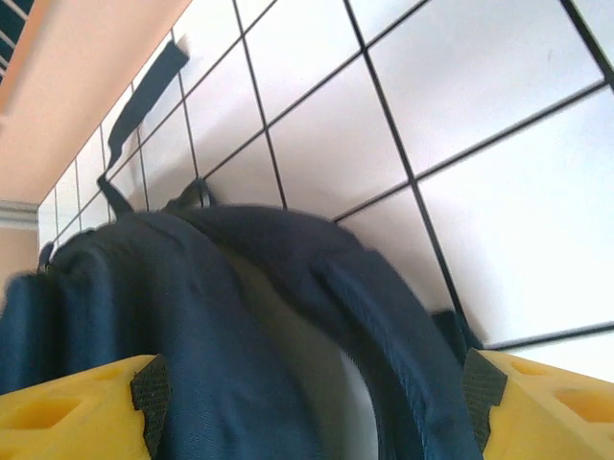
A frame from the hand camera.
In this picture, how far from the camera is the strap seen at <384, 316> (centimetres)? 18.0 centimetres.
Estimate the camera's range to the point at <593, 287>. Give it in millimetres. 165 millimetres.
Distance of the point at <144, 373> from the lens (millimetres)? 82 millimetres.
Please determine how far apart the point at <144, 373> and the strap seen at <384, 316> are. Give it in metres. 0.122 metres.
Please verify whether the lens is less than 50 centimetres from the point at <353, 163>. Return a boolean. True
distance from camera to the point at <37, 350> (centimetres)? 16.9 centimetres.
